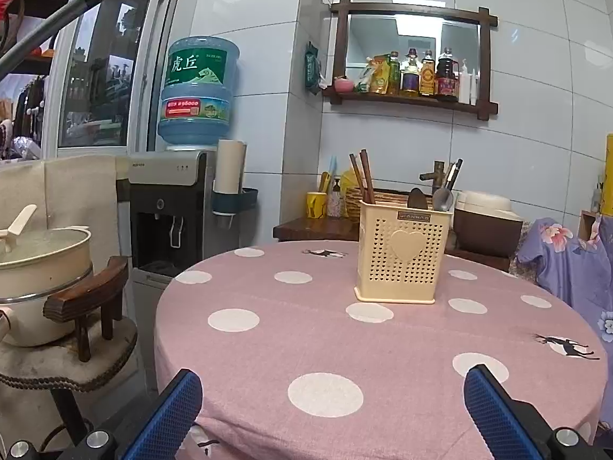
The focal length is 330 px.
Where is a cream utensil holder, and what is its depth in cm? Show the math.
Position in the image: (401, 242)
Edges: (358, 250), (441, 260)
Size in the image = sqrt((441 - 358)^2 + (260 - 250)^2) = 84 px
Physical size ≈ 13.4 cm
Distance = focal length * physical size / size in the image = 330 * 13.4 / 84 = 52.6 cm
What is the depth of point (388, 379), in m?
0.32
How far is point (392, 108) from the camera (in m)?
1.30
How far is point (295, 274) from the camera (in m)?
0.62
